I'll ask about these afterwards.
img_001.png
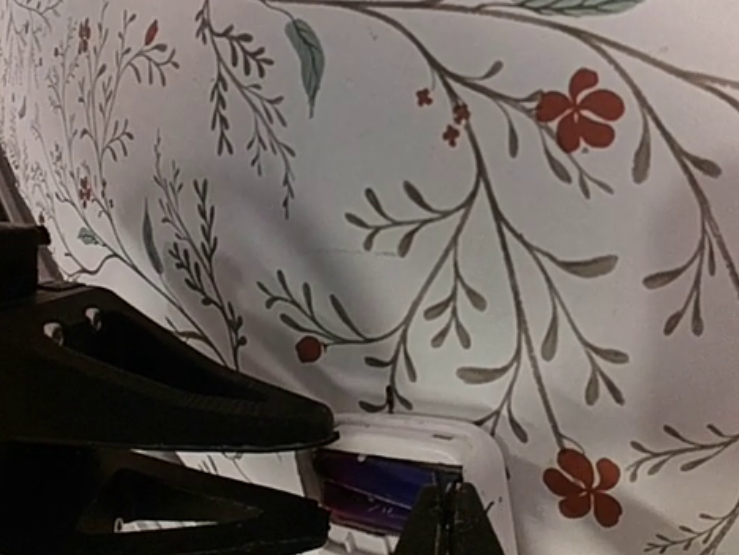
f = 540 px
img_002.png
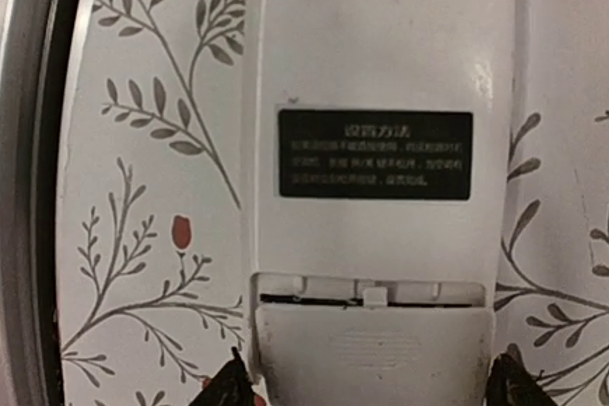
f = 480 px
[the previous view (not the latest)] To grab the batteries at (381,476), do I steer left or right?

left

